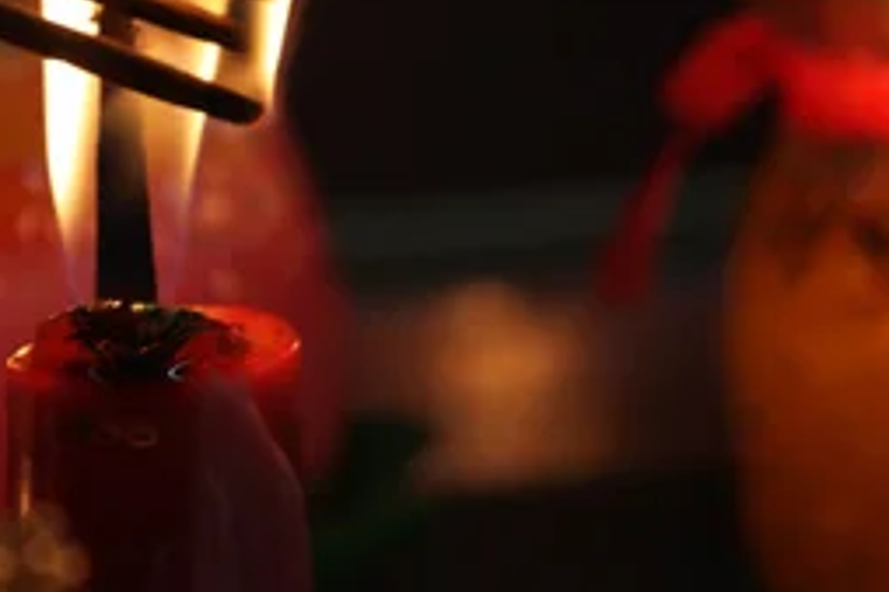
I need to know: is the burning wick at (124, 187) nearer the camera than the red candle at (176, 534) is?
no
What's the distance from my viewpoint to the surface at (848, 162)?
52.9 cm
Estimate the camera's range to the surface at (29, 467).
38.1 cm
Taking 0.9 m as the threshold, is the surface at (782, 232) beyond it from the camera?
no
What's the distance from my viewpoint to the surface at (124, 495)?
37.7 cm
